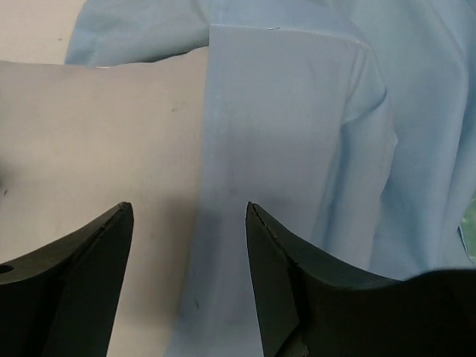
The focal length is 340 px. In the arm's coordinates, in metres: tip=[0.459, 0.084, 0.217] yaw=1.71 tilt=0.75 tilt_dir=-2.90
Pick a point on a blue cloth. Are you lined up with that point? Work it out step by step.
Blue cloth: pixel (308, 89)
Going straight down, the gripper lands at: (201, 187)
Offset right in the picture ≈ 0.065 m
Offset up in the picture ≈ 0.062 m
Picture right, in the arm's axes = (cos(yaw), sin(yaw)) = (cos(1.71), sin(1.71)) = (-0.139, 0.990)
Picture up, in the arm's axes = (-sin(yaw), cos(yaw)) = (-0.990, -0.139)
Move = offset right · picture right + offset up · picture up = 0.065 · (-0.139, 0.990) + 0.062 · (-0.990, -0.139) = (-0.070, 0.056) m
New position = tip + move = (0.459, 0.084) + (-0.070, 0.056) = (0.389, 0.140) m
Distance to move = √((-0.070)² + 0.056²) = 0.090 m
Lined up (within 0.02 m)? 0.090 ≥ 0.02, so no
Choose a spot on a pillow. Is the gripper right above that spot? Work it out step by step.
Pillow: pixel (23, 112)
Going straight down, the gripper lands at: (201, 187)
Offset right in the picture ≈ -0.130 m
Offset up in the picture ≈ 0.047 m
Picture right, in the arm's axes = (cos(yaw), sin(yaw)) = (cos(1.71), sin(1.71)) = (-0.139, 0.990)
Picture up, in the arm's axes = (-sin(yaw), cos(yaw)) = (-0.990, -0.139)
Move = offset right · picture right + offset up · picture up = -0.130 · (-0.139, 0.990) + 0.047 · (-0.990, -0.139) = (-0.028, -0.135) m
New position = tip + move = (0.459, 0.084) + (-0.028, -0.135) = (0.431, -0.051) m
Distance to move = √((-0.028)² + (-0.135)²) = 0.138 m
Lined up (within 0.02 m)? 0.138 ≥ 0.02, so no
